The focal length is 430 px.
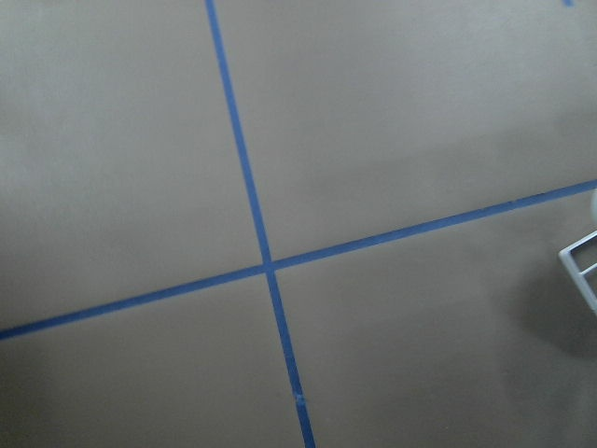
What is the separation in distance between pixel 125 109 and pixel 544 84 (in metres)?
0.473

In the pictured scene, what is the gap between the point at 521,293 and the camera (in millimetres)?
444

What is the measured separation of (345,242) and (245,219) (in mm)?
110

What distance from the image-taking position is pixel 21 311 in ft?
1.508

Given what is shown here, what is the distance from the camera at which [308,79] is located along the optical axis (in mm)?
494

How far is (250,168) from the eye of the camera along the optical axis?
47.8 centimetres

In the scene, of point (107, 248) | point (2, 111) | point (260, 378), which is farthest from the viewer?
point (2, 111)

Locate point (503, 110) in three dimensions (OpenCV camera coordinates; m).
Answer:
(0.226, -0.128, 0.480)

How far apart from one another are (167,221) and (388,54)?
0.312m

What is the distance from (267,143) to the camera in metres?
0.483

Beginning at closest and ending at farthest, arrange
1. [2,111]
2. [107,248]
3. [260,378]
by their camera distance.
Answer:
[260,378] → [107,248] → [2,111]

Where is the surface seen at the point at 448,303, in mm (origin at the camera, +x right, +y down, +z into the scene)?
(153, 79, 445)

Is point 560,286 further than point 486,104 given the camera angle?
No

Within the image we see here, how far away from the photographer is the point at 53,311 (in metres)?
0.458

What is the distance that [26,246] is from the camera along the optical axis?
1.547ft

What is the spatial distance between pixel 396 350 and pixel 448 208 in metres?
0.158

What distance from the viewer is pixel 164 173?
0.481m

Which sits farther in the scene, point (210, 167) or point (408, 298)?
point (210, 167)

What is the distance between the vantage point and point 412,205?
1.524 feet

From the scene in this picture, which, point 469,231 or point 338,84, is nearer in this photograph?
point 469,231

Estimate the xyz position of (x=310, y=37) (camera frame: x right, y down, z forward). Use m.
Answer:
(0.013, -0.219, 0.503)

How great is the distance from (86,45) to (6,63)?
9.8 cm

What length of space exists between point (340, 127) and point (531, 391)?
33.4cm
